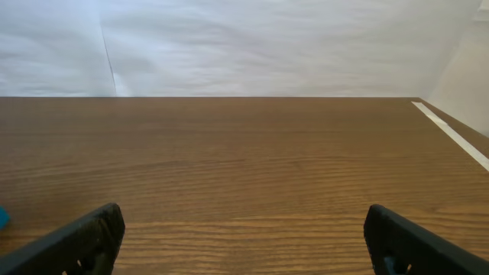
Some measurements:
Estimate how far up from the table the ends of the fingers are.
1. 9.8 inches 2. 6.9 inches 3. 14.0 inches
2

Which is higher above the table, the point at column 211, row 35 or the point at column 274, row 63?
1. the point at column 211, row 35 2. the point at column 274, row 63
1

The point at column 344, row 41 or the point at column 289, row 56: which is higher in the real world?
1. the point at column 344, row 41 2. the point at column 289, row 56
1

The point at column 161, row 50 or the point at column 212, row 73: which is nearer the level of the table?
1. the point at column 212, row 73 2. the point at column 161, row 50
1

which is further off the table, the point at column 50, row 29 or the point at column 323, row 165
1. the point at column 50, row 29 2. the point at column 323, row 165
1

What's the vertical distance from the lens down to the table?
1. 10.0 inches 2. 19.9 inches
1

